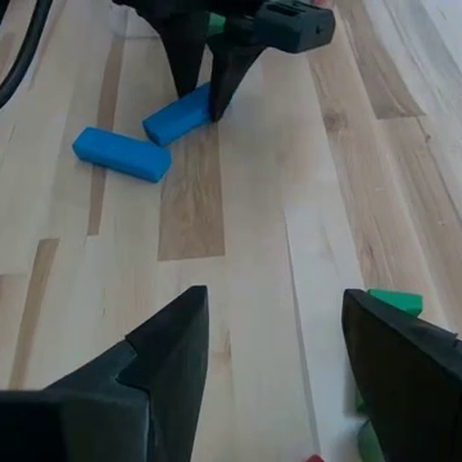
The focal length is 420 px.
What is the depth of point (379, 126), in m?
0.337
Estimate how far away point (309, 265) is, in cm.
27.5
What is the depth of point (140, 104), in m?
0.367
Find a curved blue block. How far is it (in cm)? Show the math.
Pixel: (108, 149)
Edges: (117, 169), (127, 137)
Size in the image = √((127 − 117)² + (169 − 137)²) = 34 px
True size ≈ 2.7 cm
Distance = focal length × true size / size in the image = 420 × 2.7 / 34 = 33.4 cm
